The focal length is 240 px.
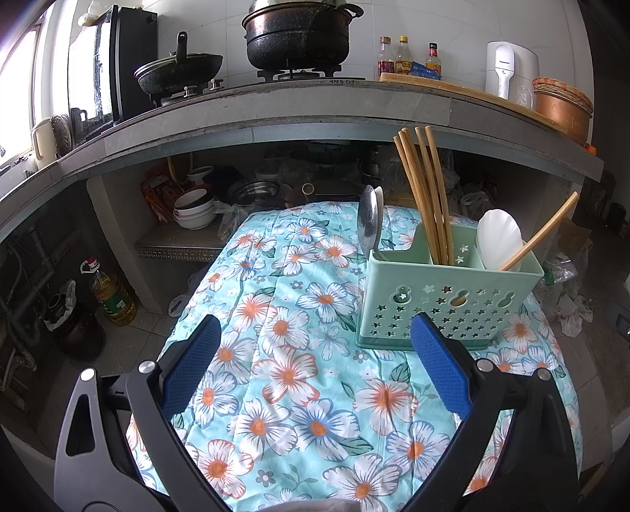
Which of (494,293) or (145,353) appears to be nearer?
(494,293)

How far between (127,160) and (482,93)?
813 mm

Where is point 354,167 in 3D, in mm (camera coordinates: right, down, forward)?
(142, -310, 866)

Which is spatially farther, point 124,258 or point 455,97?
point 124,258

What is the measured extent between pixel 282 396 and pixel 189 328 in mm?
163

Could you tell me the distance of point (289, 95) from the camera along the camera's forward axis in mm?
350

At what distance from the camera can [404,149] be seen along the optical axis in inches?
7.54

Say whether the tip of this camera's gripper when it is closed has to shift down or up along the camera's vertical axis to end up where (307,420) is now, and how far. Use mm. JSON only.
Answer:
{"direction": "down", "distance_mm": 130}

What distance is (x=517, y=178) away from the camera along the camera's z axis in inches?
21.40

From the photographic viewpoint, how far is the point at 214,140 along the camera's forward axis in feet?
1.438

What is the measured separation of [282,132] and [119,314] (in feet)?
3.380

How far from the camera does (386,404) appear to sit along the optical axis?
0.662 ft

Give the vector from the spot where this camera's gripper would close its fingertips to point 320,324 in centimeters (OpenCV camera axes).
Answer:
(0.5, 5.4, 15.4)

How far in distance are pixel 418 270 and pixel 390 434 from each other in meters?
0.162

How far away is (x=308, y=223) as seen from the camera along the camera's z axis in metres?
0.450

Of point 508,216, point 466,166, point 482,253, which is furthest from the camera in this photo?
point 466,166

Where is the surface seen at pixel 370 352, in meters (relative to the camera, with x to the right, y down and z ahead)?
(0.064, 0.120, 0.263)

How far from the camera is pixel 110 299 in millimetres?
751

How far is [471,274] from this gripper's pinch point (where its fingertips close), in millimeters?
137

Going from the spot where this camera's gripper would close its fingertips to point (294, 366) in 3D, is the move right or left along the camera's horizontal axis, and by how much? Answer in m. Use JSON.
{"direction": "left", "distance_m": 0.024}

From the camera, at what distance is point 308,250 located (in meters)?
0.395

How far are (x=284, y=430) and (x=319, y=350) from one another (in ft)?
0.333

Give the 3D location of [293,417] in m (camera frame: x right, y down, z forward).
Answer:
(-0.023, 0.162, 0.194)

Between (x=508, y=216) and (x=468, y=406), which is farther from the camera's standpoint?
(x=508, y=216)

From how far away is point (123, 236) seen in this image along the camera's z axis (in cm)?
65.1

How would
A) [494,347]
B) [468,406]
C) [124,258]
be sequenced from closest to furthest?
[468,406] < [494,347] < [124,258]

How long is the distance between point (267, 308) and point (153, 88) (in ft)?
2.412
